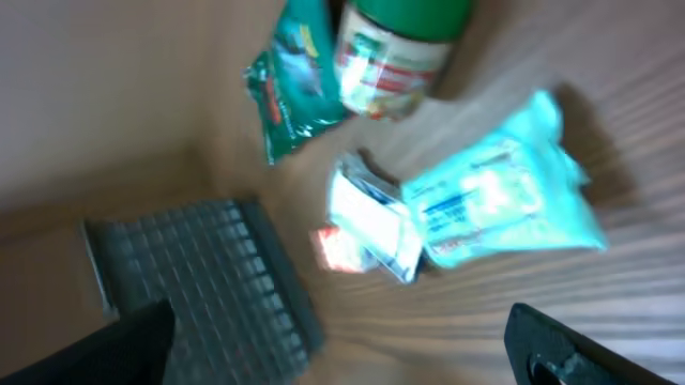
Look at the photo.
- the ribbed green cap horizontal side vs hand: right
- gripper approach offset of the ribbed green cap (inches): 5.9
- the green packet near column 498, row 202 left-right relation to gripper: right
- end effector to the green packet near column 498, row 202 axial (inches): 4.3
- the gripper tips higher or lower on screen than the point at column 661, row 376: higher
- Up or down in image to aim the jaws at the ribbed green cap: up
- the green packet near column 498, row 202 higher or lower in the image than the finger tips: higher
